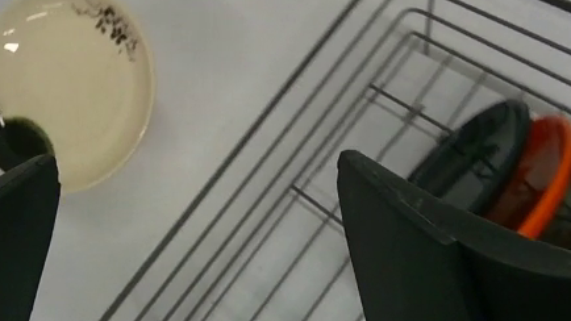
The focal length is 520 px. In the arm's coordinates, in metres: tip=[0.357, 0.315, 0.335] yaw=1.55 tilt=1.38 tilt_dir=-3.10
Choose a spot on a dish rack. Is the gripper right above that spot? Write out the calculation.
Dish rack: pixel (237, 316)
Where the gripper would land: (323, 297)
Gap right in the picture ≈ -0.071 m
Gap up in the picture ≈ -0.010 m
Picture right, in the arm's axes = (cos(yaw), sin(yaw)) = (cos(1.55), sin(1.55)) = (0.021, 1.000)
Picture up, in the arm's axes = (-sin(yaw), cos(yaw)) = (-1.000, 0.021)
Move = gap right × picture right + gap up × picture up = -0.071 × (0.021, 1.000) + (-0.010) × (-1.000, 0.021) = (0.009, -0.071) m
Target = tip + move = (0.357, 0.315) + (0.009, -0.071) = (0.366, 0.244) m
Distance to move = √(0.009² + (-0.071)²) = 0.072 m
Lined up (within 0.02 m)? 0.072 ≥ 0.02, so no
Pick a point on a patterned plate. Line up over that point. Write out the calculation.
Patterned plate: pixel (65, 67)
Where the gripper would land: (323, 297)
Gap right in the picture ≈ -0.148 m
Gap up in the picture ≈ 0.142 m
Picture right, in the arm's axes = (cos(yaw), sin(yaw)) = (cos(1.55), sin(1.55)) = (0.021, 1.000)
Picture up, in the arm's axes = (-sin(yaw), cos(yaw)) = (-1.000, 0.021)
Move = gap right × picture right + gap up × picture up = -0.148 × (0.021, 1.000) + 0.142 × (-1.000, 0.021) = (-0.145, -0.145) m
Target = tip + move = (0.357, 0.315) + (-0.145, -0.145) = (0.212, 0.170) m
Distance to move = √((-0.145)² + (-0.145)²) = 0.205 m
Lined up already (within 0.02 m)? 0.205 ≥ 0.02, so no
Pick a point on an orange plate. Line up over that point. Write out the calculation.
Orange plate: pixel (530, 199)
Where the gripper would land: (323, 297)
Gap right in the picture ≈ 0.131 m
Gap up in the picture ≈ 0.030 m
Picture right, in the arm's axes = (cos(yaw), sin(yaw)) = (cos(1.55), sin(1.55)) = (0.021, 1.000)
Picture up, in the arm's axes = (-sin(yaw), cos(yaw)) = (-1.000, 0.021)
Move = gap right × picture right + gap up × picture up = 0.131 × (0.021, 1.000) + 0.030 × (-1.000, 0.021) = (-0.027, 0.132) m
Target = tip + move = (0.357, 0.315) + (-0.027, 0.132) = (0.330, 0.447) m
Distance to move = √((-0.027)² + 0.132²) = 0.135 m
Lined up already (within 0.02 m)? 0.135 ≥ 0.02, so no
